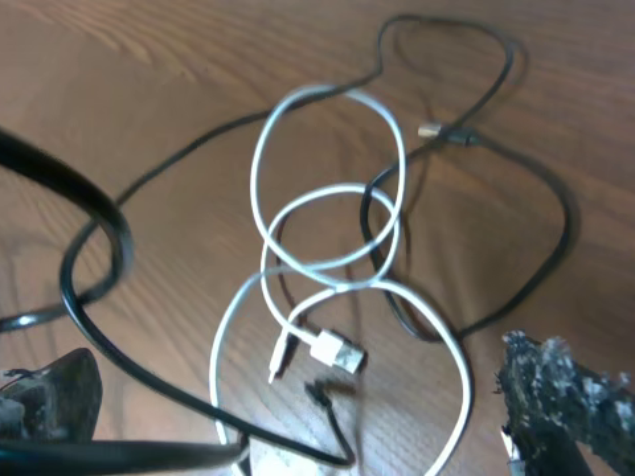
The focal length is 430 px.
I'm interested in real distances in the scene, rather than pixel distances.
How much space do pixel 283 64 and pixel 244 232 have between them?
0.137 metres

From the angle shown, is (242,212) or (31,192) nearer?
(242,212)

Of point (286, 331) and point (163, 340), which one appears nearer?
point (286, 331)

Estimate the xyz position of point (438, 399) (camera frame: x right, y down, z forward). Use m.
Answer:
(0.058, 0.078, 0.209)

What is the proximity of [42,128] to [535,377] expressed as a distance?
50.0 cm

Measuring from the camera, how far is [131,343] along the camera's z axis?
0.951 ft

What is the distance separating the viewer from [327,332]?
0.787 feet

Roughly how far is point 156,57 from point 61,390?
1.284 feet

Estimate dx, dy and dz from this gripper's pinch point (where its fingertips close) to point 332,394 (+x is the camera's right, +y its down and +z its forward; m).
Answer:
(0.014, 0.049, 0.134)

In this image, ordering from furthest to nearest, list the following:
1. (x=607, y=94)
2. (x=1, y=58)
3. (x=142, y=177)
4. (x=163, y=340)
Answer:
1. (x=1, y=58)
2. (x=142, y=177)
3. (x=163, y=340)
4. (x=607, y=94)

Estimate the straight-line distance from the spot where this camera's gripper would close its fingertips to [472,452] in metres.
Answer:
0.142

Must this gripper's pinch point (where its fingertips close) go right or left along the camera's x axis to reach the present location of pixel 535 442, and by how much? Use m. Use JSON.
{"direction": "right", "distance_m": 0.047}

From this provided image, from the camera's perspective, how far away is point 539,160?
231 mm

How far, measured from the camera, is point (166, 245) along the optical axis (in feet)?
1.013

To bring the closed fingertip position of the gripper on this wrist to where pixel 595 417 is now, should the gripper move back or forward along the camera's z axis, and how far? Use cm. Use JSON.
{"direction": "back", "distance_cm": 2.5}

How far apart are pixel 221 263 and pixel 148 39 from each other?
0.268 meters

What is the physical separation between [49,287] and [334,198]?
0.828ft

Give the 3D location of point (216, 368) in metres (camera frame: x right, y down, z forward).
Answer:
(-0.062, 0.080, 0.259)

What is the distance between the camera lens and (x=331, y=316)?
0.244m

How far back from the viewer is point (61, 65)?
0.462 m

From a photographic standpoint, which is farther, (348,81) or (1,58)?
(1,58)

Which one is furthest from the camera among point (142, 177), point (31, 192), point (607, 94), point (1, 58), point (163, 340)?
point (1, 58)

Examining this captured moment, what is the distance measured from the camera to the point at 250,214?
0.949 ft

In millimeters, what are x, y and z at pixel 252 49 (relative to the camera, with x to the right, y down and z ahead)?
(-54, -153, 345)

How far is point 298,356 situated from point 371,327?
45 millimetres

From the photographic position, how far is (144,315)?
0.294 metres

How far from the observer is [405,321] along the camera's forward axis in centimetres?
22.7
